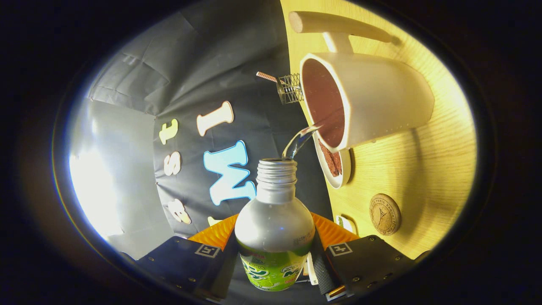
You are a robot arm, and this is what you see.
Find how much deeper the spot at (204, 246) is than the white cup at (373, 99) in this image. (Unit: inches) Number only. 0.9
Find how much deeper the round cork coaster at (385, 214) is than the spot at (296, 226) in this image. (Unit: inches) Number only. 2.1
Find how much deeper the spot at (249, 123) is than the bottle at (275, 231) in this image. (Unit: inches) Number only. 24.0
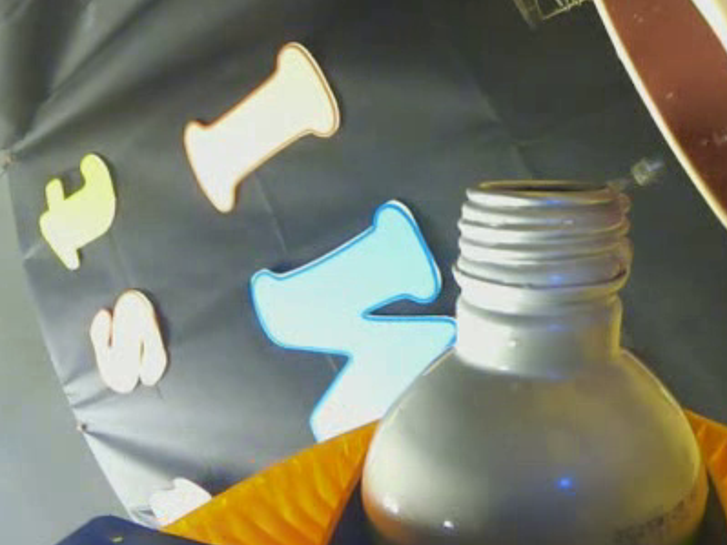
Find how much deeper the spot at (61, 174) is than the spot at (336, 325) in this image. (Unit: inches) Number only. 14.9
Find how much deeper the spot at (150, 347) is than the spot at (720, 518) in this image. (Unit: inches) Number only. 35.0
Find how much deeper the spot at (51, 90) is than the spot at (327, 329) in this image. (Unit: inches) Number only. 11.9
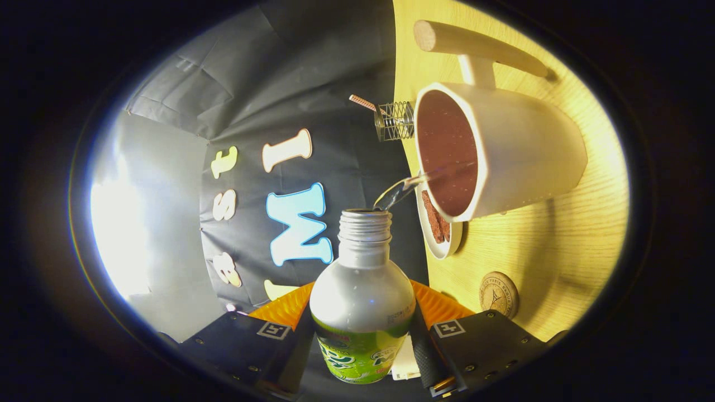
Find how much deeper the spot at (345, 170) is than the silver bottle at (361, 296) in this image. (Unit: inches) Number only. 23.1
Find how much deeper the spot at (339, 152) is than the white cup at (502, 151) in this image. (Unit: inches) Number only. 25.5
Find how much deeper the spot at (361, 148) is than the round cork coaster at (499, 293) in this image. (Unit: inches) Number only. 21.0
